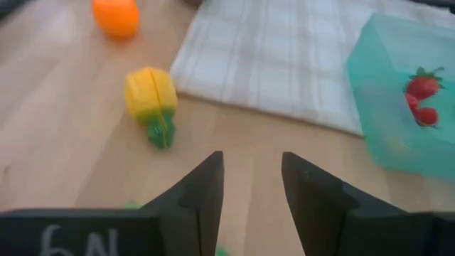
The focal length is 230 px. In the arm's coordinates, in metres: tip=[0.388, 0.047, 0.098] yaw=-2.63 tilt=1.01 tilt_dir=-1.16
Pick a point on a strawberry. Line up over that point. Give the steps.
Strawberry: at (424, 86)
Where the gripper would land: (218, 223)
Offset right in the image ≈ 0.254 m
Offset up in the image ≈ 0.164 m
Image right, in the arm's axes = (cos(yaw), sin(yaw)) = (cos(-2.63), sin(-2.63)) = (-0.872, -0.490)
Image up, in the arm's axes = (-sin(yaw), cos(yaw)) = (0.490, -0.872)
Move = offset right × image right + offset up × image up = 0.254 × (-0.872, -0.490) + 0.164 × (0.490, -0.872) = (-0.141, -0.267) m
New position = tip + move = (0.388, 0.047) + (-0.141, -0.267) = (0.247, -0.220) m
Distance to move = √((-0.141)² + (-0.267)²) = 0.302 m
Already lined up (within 0.02 m)? 0.302 ≥ 0.02, so no
